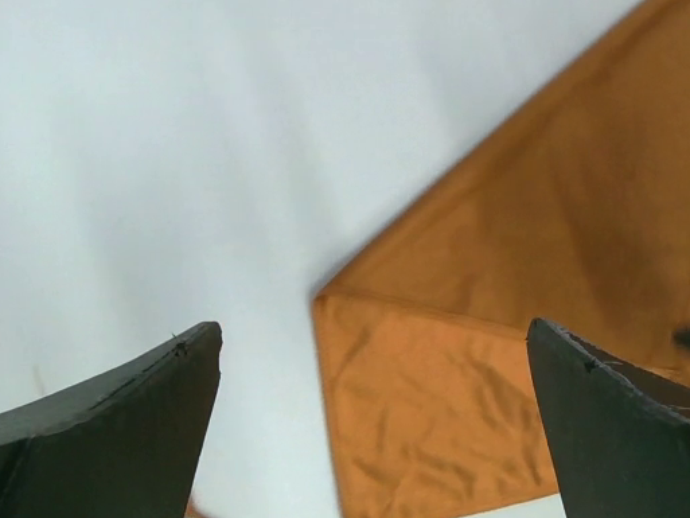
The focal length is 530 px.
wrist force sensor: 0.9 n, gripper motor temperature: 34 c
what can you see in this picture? an orange cloth, a white surface and two dark gripper fingers
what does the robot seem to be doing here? it looks like it's handling or folding a piece of cloth.
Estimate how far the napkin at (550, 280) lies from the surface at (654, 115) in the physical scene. 174 millimeters
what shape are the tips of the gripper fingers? tapered, roughly wedge-like
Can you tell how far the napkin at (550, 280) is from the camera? 397 millimeters
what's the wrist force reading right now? 0.9 n
